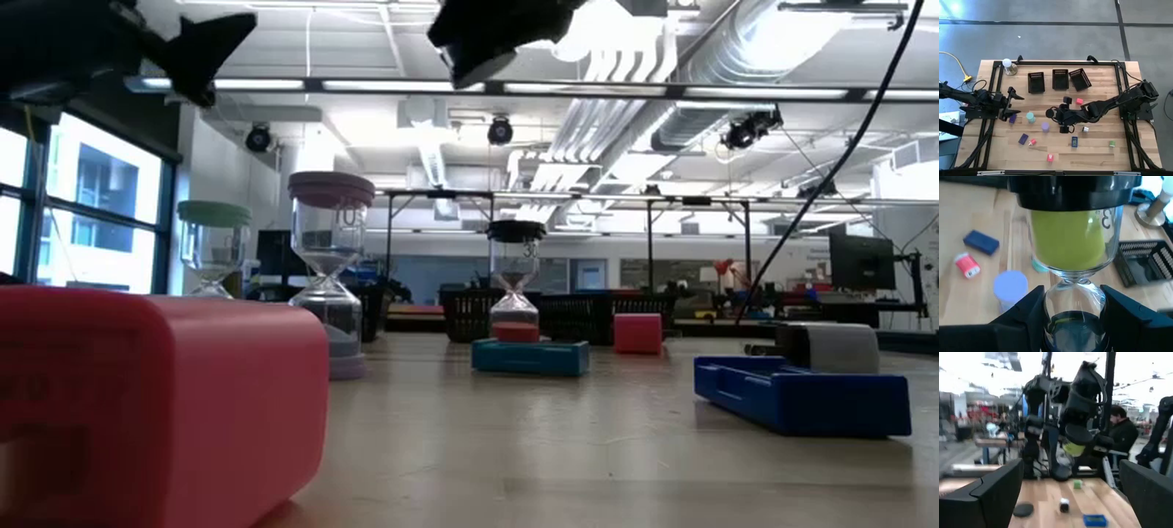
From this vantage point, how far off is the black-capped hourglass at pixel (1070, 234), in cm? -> 6.4
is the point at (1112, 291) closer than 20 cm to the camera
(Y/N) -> Y
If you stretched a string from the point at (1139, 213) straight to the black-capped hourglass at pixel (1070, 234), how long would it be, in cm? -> 54.7
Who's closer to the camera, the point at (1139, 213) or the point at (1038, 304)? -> point at (1038, 304)
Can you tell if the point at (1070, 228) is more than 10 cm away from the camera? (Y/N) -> N
